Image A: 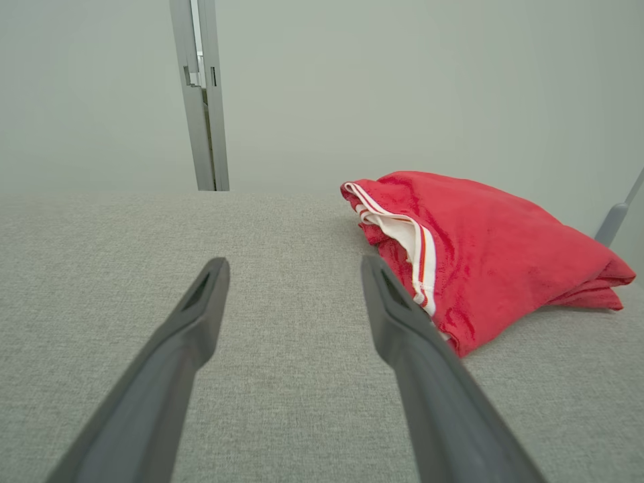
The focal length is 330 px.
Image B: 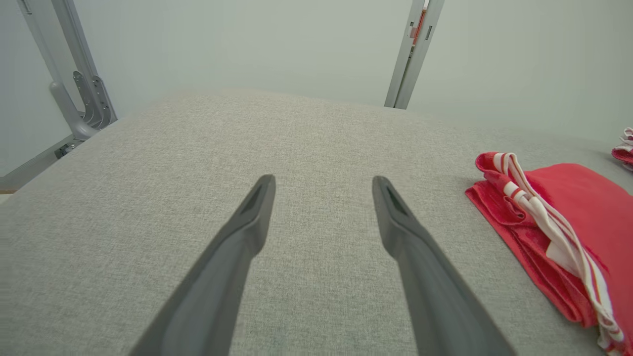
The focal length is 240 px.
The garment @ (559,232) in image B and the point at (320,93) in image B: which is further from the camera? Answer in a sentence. Given the garment @ (559,232) in image B and the point at (320,93) in image B, the farther one from the lens is the point at (320,93) in image B.
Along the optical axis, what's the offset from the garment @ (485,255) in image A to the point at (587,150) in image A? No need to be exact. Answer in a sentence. Compared with the garment @ (485,255) in image A, the point at (587,150) in image A is farther from the lens by 20 in.
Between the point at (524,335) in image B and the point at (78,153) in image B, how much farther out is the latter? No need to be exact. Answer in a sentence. The offset in depth of the point at (78,153) in image B relative to the point at (524,335) in image B is 5 in.
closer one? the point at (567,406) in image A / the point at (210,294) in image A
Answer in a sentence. The point at (567,406) in image A and the point at (210,294) in image A differ in depth, and the closer of them is the point at (210,294) in image A.
